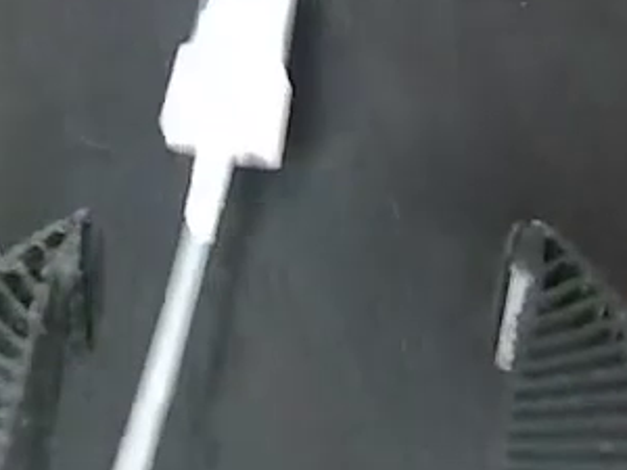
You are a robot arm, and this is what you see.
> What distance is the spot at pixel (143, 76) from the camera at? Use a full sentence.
Looking through the camera, the spot at pixel (143, 76) is about 20.0 centimetres away.
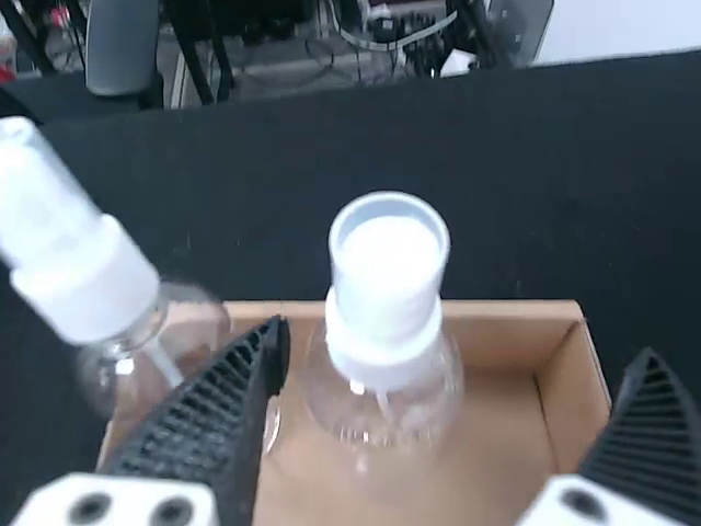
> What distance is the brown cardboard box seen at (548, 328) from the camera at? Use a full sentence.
Looking through the camera, the brown cardboard box seen at (548, 328) is about 19.6 centimetres away.
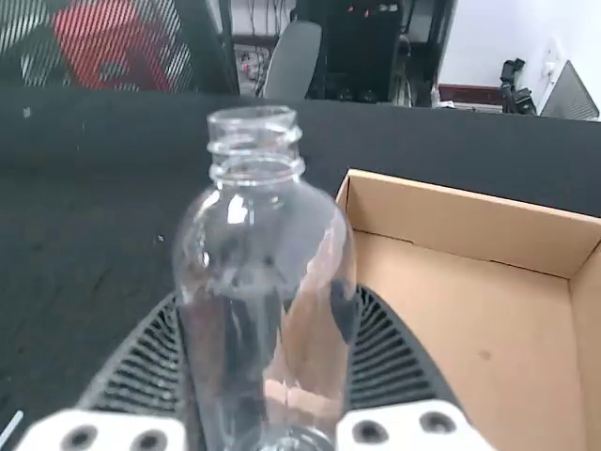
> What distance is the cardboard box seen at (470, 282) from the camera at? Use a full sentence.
Looking through the camera, the cardboard box seen at (470, 282) is about 25.7 centimetres away.
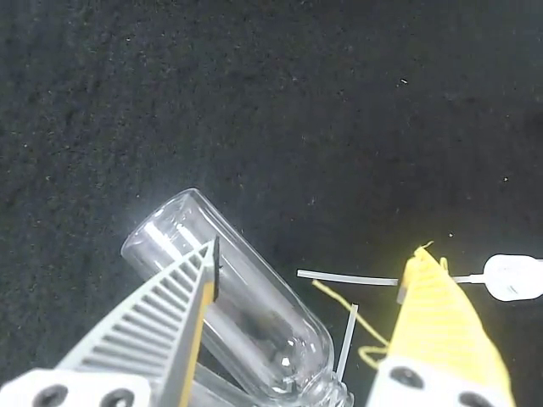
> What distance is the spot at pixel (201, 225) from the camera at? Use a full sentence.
Looking through the camera, the spot at pixel (201, 225) is about 16.5 centimetres away.
